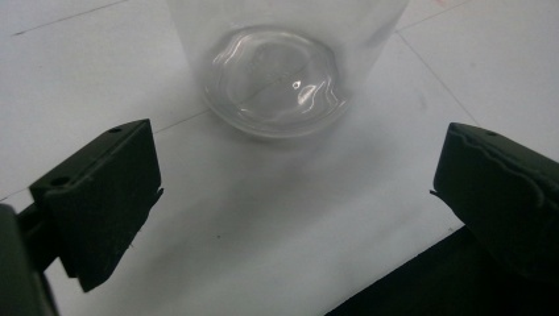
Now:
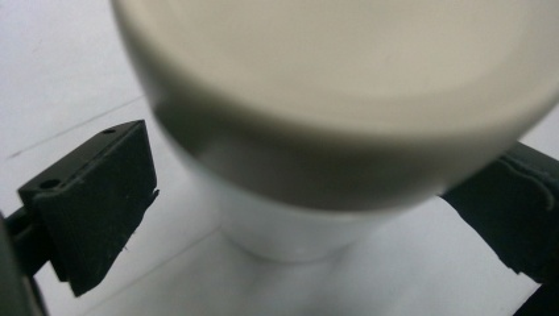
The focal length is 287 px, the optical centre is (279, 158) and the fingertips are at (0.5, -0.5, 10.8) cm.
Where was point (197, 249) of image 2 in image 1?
[184, 127]
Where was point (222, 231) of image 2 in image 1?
[210, 113]
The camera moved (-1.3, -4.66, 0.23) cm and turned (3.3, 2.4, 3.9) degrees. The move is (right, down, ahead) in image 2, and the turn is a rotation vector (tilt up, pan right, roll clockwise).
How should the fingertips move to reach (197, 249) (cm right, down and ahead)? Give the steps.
Match in image 1: (184, 127)
Lens distortion: small
Without the rotation = (184, 127) rotated by (-3.3, -2.4, -3.9) degrees = (170, 150)
Shift in y = 150 - 249 = -99 px
Pixels from centre = 150 - 158 = -8 px
Depth = (focal length × move down - pixels from centre × move ahead) / shift = (287 × (-4.66) - (-8) × 0.23) / (-99) = (-1337.42 - (-1.84)) / (-99) = -1335.58 / (-99) = 13.5 cm
Right of the camera = (x - centre x) × depth / focal length = (197 - 279) × 13.5 / 287 = -3.9 cm
Down from the camera = (y - centre y) × depth / focal length = (249 - 158) × 13.5 / 287 = 4.3 cm
From the fingertips = (right, down, depth) - fingertips = (-3.9, 4.3, 13.5) - (0.5, -0.5, 10.8) = (-4.4, 4.8, 2.7) cm
Between the fingers? no
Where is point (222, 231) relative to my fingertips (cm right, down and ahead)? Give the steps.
Match in image 1: (210, 113)
Lens distortion: small
Without the rotation = (210, 113) rotated by (-3.3, -2.4, -3.9) degrees = (195, 135)
Shift in y = 135 - 231 = -96 px
Pixels from centre = 135 - 158 = -23 px
Depth = (focal length × move down - pixels from centre × move ahead) / shift = (287 × (-4.66) - (-23) × 0.23) / (-96) = (-1337.42 - (-5.29)) / (-96) = -1332.13 / (-96) = 13.9 cm
Right of the camera = (x - centre x) × depth / focal length = (222 - 279) × 13.9 / 287 = -2.8 cm
Down from the camera = (y - centre y) × depth / focal length = (231 - 158) × 13.9 / 287 = 3.5 cm
From the fingertips = (right, down, depth) - fingertips = (-2.8, 3.5, 13.9) - (0.5, -0.5, 10.8) = (-3.3, 4.0, 3.1) cm
Between the fingers? no
